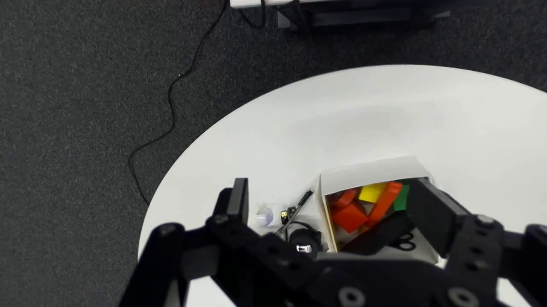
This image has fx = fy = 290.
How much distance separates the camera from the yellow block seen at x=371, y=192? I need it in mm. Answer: 540 millimeters
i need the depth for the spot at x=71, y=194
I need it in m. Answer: 1.676 meters
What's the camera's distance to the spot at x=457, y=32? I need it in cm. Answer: 111.3 centimeters
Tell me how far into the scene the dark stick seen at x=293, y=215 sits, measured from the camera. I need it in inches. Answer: 24.8 inches
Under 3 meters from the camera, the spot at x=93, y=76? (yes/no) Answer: Yes
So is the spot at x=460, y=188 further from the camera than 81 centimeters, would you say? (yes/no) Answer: No
